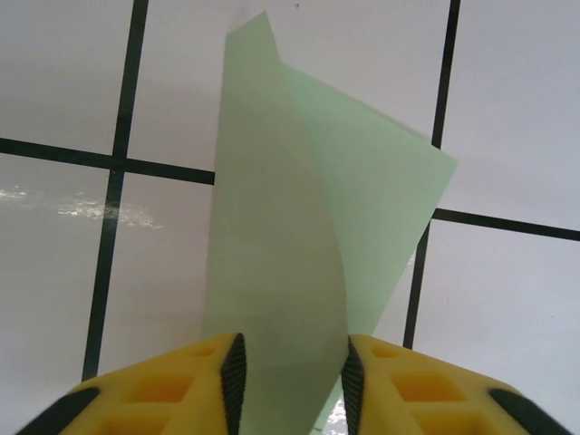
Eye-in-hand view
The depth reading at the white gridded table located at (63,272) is 10.0 centimetres.
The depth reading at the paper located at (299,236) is 11.3 centimetres.
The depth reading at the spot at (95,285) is 10.2 centimetres.
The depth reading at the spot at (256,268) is 11.1 centimetres.
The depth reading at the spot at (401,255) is 12.2 centimetres.
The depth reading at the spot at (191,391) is 6.4 centimetres.
